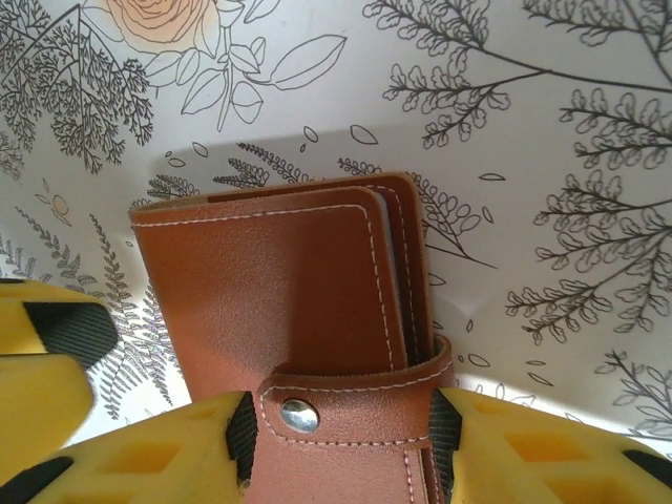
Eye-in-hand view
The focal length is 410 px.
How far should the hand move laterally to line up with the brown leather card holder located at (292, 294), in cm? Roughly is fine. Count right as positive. -1
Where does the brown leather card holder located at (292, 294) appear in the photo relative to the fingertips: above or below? above
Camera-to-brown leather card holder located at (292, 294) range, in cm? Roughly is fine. 9
